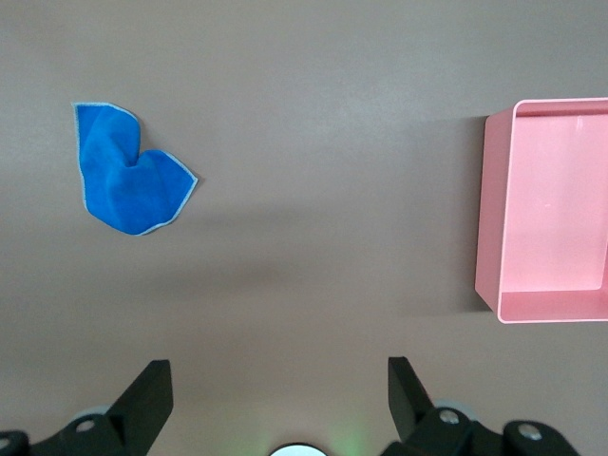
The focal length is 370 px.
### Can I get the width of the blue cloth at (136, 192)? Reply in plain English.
Just about 137 mm.

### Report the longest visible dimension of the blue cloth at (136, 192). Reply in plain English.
Probably 215 mm.

